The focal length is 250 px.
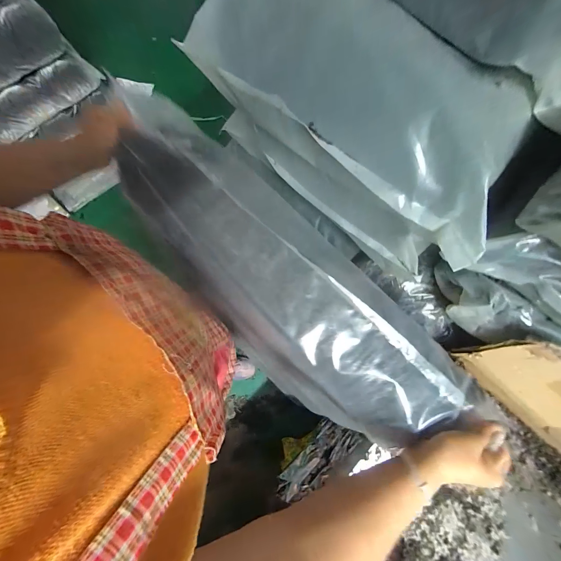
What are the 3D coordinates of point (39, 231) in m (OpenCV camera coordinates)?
(-0.174, -0.035, 0.182)

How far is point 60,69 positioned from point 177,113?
1169mm

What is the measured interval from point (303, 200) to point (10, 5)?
126.4 centimetres

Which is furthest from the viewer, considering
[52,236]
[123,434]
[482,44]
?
[482,44]

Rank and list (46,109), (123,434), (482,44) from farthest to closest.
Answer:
(46,109) > (482,44) > (123,434)

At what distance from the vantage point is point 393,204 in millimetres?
408

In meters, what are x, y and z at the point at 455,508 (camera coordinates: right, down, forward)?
(0.388, 0.506, 0.560)

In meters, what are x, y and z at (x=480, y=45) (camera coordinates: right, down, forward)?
(0.244, -0.288, 0.308)

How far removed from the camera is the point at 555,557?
555mm

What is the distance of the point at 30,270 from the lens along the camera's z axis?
16.7 cm

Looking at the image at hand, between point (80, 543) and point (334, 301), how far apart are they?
1.063ft

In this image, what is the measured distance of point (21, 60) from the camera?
39.26 inches

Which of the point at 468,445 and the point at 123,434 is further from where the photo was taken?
the point at 468,445

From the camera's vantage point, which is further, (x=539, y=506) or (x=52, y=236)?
(x=539, y=506)

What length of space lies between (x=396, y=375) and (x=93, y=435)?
0.348 meters

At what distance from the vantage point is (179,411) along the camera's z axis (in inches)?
7.84

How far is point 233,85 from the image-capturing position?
1.600ft

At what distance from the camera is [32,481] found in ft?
0.409

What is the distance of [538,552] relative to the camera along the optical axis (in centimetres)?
55.8

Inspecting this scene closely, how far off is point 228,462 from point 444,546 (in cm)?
81.4

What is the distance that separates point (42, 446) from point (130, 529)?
6.7 cm

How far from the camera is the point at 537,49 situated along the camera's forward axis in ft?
0.897

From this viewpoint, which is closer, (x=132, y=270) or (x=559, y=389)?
(x=132, y=270)
